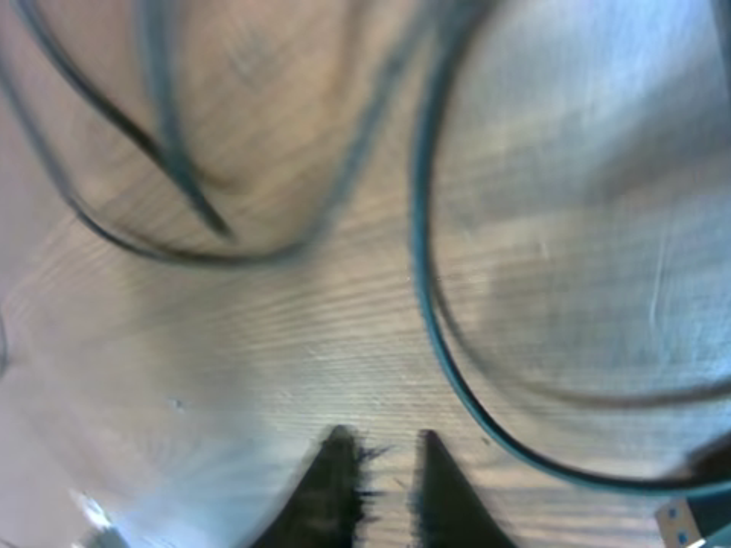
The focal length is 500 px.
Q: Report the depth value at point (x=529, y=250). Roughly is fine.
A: roughly 12 centimeters
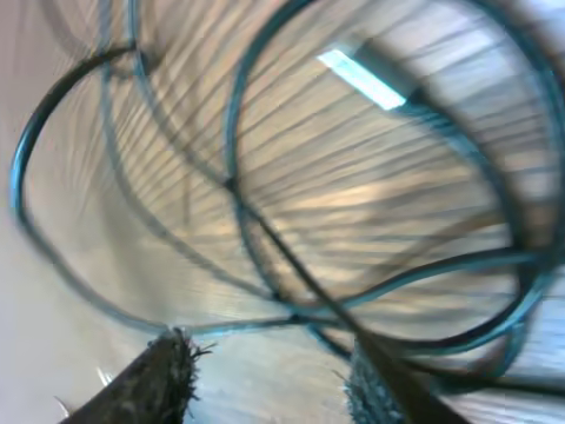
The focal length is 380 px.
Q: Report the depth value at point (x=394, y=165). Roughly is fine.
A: roughly 13 centimeters
